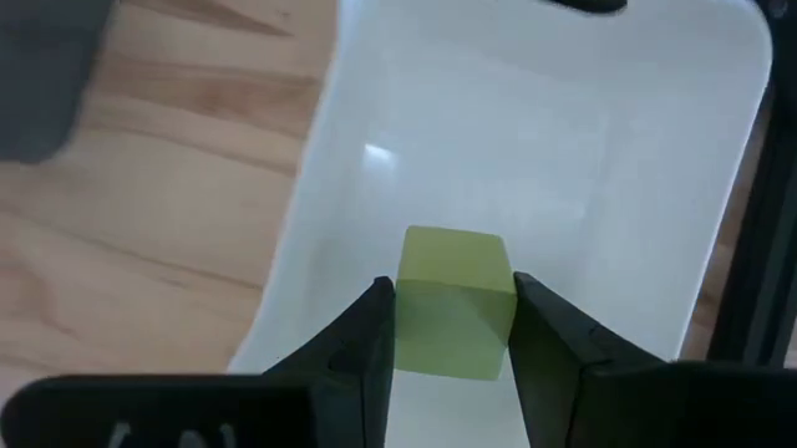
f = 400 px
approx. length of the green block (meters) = 0.038
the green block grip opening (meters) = 0.027
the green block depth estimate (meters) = 0.092
